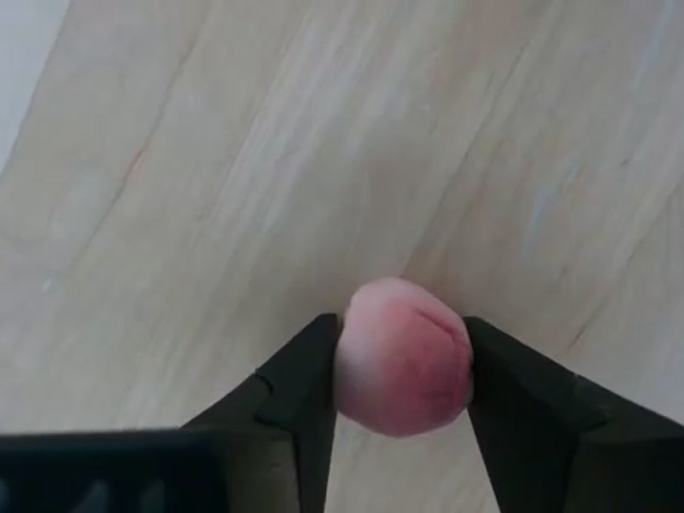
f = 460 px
### Could you estimate how far the pinkish fruit at (x=403, y=356) is from the camera?
about 83 mm

### Could you estimate how far the surface at (x=527, y=39) is from the camera?
about 98 mm

### Could you estimate how far the surface at (x=315, y=140) is from the camera?
about 103 mm

### Could you estimate how far the surface at (x=610, y=411) is from the camera?
about 61 mm

